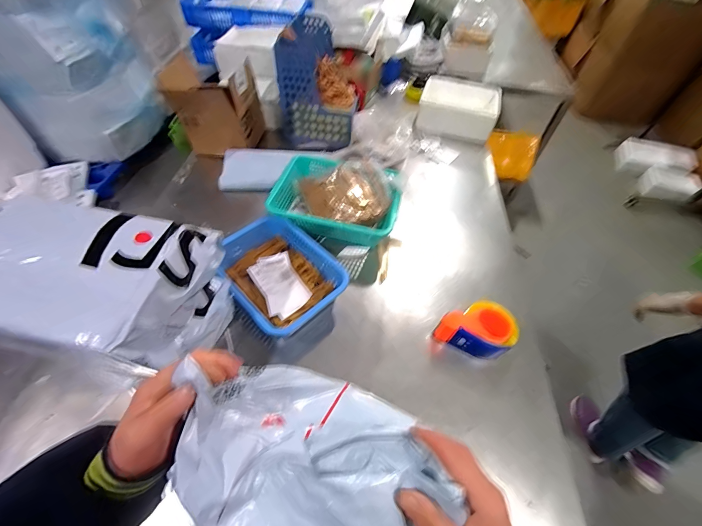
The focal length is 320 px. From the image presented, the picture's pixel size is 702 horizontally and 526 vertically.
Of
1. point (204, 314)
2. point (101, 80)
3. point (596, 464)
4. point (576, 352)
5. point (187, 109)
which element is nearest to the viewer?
point (204, 314)

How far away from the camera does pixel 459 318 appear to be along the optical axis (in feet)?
2.277

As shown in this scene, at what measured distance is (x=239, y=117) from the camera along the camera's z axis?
3.337 feet

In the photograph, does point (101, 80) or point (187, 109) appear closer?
point (187, 109)

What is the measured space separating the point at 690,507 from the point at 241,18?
9.097ft

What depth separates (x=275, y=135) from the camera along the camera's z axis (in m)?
1.261

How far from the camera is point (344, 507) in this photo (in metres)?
0.268

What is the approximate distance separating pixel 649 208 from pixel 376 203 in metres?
2.039

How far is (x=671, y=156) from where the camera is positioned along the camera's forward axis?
203.4 centimetres

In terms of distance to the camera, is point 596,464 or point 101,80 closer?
point 596,464

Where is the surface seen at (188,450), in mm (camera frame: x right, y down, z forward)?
(-137, 158, 268)

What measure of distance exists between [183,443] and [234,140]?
3.318 feet

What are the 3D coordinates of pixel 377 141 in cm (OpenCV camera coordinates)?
(9.3, -42.1, 110.6)

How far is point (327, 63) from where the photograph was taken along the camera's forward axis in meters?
1.113

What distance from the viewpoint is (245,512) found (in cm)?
27.0

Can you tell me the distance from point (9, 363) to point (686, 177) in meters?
3.649

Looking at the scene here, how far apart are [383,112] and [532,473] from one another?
1.162 metres

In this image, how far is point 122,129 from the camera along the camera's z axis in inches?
76.56

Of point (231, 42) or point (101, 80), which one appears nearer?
point (231, 42)

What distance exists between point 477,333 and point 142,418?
1.999 ft

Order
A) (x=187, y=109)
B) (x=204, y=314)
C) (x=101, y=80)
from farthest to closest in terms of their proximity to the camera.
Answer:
1. (x=101, y=80)
2. (x=187, y=109)
3. (x=204, y=314)

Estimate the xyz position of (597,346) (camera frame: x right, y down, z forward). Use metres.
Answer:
(1.016, 0.342, 1.318)

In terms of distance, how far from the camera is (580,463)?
121.2 centimetres
